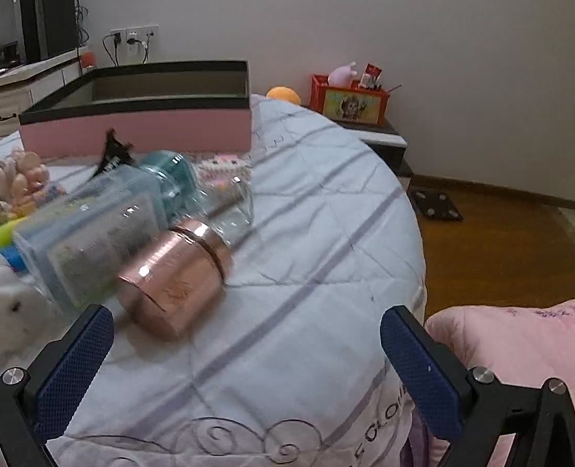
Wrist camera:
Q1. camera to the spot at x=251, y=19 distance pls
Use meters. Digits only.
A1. 1.190

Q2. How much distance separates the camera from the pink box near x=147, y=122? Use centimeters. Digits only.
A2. 29.1

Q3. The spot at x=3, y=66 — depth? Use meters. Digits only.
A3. 0.893

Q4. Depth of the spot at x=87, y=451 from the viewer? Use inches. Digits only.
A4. 3.8

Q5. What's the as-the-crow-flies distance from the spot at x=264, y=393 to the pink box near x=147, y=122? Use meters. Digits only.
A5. 0.278

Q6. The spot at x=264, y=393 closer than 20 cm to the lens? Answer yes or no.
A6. Yes.

